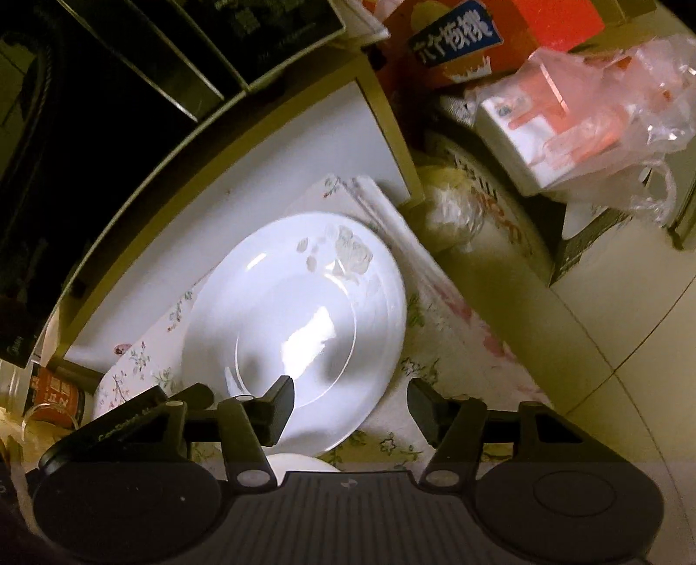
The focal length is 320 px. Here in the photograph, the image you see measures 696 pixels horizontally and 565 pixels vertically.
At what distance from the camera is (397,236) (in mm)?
220

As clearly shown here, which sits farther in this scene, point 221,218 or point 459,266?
point 459,266

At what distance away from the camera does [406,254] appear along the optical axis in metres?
0.211

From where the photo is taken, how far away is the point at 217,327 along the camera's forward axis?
0.817ft

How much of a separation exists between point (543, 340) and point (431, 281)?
1.146 feet

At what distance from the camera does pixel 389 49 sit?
15.38 inches

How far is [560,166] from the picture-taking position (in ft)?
0.691

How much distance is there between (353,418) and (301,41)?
23.0 centimetres

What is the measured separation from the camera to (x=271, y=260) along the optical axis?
0.247 meters

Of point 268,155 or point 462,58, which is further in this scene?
point 462,58

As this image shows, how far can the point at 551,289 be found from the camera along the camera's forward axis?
0.453 m

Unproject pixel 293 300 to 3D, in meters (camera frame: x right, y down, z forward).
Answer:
(-0.043, -0.004, 0.239)

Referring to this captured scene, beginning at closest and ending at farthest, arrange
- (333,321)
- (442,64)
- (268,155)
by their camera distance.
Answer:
(333,321)
(268,155)
(442,64)

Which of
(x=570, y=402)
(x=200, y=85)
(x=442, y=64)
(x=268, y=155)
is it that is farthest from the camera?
(x=570, y=402)

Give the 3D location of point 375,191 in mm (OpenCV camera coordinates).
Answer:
(21, -94, 254)

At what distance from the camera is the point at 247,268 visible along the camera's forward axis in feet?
0.818

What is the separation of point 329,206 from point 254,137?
8.8 cm

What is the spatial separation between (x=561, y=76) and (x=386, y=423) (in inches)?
10.13

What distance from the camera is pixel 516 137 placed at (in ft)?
0.710

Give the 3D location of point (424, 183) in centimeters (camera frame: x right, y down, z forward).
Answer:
(11.6, -19.3, 47.1)

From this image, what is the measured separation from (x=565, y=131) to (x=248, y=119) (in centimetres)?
27.0

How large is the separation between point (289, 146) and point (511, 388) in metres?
0.252

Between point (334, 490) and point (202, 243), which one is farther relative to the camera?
point (202, 243)
